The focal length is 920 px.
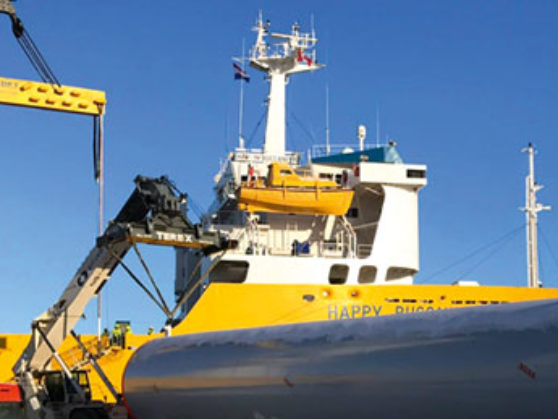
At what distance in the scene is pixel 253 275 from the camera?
1240 inches

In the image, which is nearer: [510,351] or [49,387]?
[510,351]

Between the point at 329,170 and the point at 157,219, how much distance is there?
12.9m

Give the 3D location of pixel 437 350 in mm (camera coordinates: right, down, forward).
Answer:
(2656, 2361, 15202)

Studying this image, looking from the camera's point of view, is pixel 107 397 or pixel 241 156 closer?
pixel 107 397

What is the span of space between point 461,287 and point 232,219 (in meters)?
11.5

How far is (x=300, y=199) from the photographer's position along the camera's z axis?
32835mm

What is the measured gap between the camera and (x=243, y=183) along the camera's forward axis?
1314 inches

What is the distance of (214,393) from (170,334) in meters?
5.58

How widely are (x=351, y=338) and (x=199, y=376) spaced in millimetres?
4954

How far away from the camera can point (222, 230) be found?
33530mm

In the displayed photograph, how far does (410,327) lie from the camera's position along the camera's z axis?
16.4 meters

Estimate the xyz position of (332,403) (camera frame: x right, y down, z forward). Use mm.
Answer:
(1001, 3669, 17207)

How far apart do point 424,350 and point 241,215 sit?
2103cm

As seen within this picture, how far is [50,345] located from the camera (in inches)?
989

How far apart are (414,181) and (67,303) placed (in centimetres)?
1499

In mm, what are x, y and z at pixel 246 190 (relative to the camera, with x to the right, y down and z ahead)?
(-1089, -641, 32423)

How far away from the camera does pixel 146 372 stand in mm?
23006

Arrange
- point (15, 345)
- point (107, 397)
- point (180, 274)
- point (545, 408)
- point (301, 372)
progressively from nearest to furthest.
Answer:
point (545, 408) → point (301, 372) → point (107, 397) → point (15, 345) → point (180, 274)

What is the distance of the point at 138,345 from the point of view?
2666cm

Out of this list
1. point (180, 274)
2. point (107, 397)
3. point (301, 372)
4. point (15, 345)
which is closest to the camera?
point (301, 372)

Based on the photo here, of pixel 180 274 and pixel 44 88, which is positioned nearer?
pixel 44 88

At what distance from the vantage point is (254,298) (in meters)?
28.0
